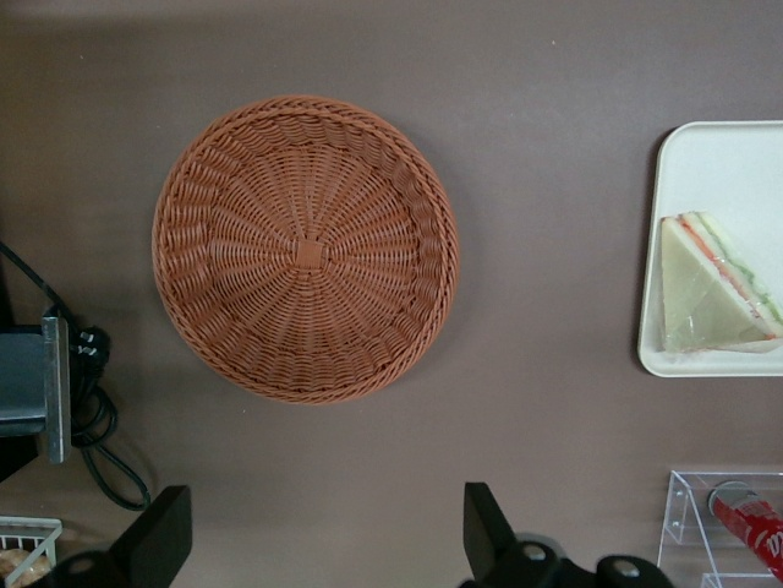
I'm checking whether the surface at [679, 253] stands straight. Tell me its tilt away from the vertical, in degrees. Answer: 81°
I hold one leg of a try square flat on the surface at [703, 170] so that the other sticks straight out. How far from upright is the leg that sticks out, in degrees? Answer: 1°
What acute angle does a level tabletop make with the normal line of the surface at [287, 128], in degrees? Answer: 31°
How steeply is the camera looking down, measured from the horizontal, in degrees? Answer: 78°
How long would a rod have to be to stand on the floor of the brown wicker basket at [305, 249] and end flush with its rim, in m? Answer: 0.04 m
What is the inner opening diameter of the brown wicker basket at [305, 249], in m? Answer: 0.27 m
